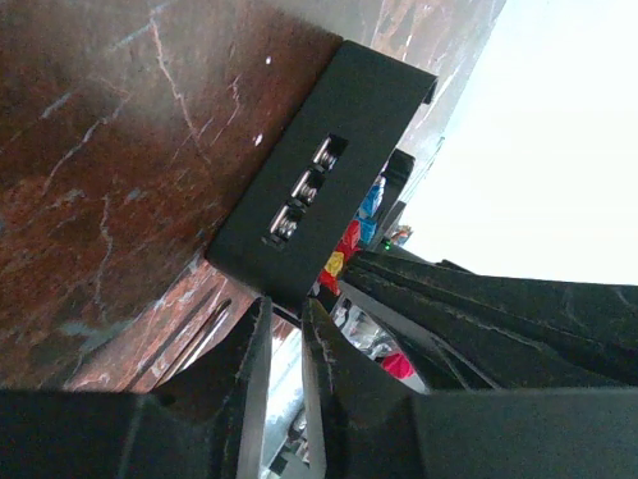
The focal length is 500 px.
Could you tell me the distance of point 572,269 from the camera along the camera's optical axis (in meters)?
0.793

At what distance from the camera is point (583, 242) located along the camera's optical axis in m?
0.761

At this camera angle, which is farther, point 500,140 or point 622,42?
point 500,140

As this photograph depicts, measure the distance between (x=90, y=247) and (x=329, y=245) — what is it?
6.7cm

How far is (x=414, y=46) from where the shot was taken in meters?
0.267

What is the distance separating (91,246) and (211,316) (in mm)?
93

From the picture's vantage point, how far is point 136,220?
0.104 m

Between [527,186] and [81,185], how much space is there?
749mm

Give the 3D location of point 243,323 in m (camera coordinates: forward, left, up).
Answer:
(0.118, 0.018, -0.020)

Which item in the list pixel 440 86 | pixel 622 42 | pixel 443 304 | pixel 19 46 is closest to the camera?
pixel 19 46

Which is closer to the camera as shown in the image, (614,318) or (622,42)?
(614,318)

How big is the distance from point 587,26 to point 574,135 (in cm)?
13.6

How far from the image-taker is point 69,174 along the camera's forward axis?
79 mm

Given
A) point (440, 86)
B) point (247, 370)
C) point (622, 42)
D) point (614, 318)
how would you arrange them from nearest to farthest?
point (247, 370) → point (614, 318) → point (440, 86) → point (622, 42)

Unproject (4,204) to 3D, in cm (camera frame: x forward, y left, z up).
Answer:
(6.9, 4.6, 0.5)

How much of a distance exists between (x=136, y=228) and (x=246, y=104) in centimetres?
4.2

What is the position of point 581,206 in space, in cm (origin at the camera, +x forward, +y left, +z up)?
(73.2, -37.2, 4.6)

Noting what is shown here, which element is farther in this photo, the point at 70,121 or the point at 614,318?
the point at 614,318

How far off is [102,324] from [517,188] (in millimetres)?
732

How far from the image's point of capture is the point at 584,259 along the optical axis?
774 mm

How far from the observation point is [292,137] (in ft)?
0.506

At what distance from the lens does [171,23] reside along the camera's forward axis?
84 mm

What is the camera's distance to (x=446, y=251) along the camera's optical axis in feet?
2.799
